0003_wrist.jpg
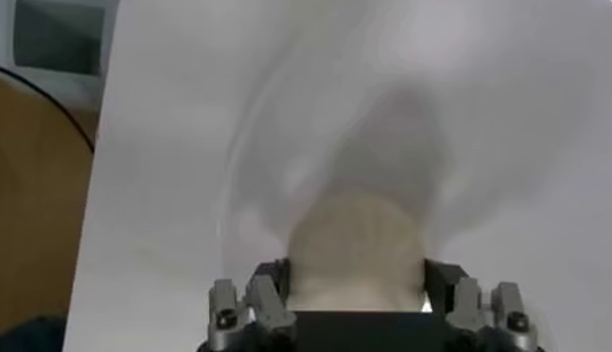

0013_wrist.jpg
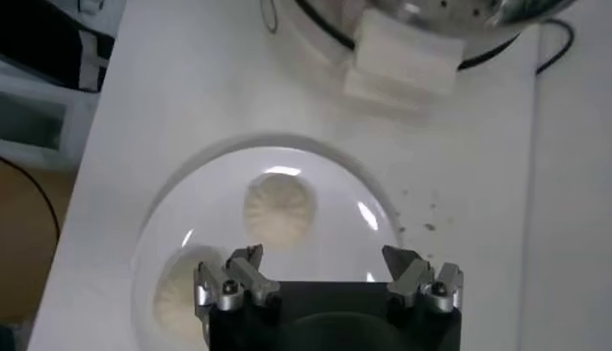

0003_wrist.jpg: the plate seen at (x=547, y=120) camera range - 9.5 in
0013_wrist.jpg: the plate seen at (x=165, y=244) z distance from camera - 14.3 in
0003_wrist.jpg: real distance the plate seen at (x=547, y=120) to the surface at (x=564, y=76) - 1.1 in
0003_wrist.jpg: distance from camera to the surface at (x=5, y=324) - 42.3 in
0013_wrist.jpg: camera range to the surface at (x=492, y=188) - 17.8 in
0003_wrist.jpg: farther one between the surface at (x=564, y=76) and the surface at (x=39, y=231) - The surface at (x=39, y=231)
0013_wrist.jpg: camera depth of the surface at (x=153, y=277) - 14.1 in
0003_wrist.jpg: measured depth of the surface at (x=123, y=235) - 10.8 in
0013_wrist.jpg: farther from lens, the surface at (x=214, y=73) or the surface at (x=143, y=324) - The surface at (x=214, y=73)
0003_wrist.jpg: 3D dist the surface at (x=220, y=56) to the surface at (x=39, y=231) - 39.2 in
